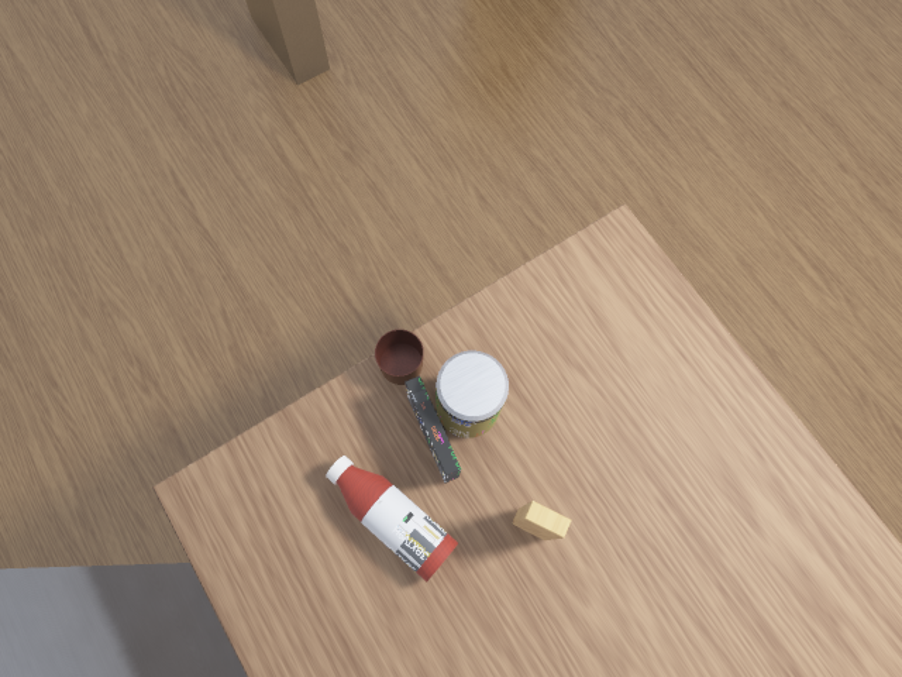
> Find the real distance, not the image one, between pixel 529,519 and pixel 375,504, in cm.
16.6 cm.
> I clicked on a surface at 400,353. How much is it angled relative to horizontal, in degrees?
0 degrees.
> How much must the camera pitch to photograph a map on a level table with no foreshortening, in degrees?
18 degrees.
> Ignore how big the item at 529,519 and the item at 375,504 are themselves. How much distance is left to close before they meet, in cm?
6.3 cm.
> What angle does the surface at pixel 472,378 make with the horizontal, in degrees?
0 degrees.
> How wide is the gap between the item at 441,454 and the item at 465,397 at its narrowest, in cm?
0.6 cm.
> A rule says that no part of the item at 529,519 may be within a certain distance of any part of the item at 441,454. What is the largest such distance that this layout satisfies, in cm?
7.5 cm.
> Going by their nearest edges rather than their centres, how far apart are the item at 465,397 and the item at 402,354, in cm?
3.0 cm.
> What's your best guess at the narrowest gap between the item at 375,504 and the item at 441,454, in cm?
4.0 cm.
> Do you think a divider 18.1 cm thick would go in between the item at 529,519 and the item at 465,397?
No.
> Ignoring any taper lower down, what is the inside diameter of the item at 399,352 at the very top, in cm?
5.3 cm.
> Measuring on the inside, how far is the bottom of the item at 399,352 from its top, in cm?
4.3 cm.
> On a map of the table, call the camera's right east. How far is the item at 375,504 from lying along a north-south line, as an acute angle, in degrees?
53 degrees.
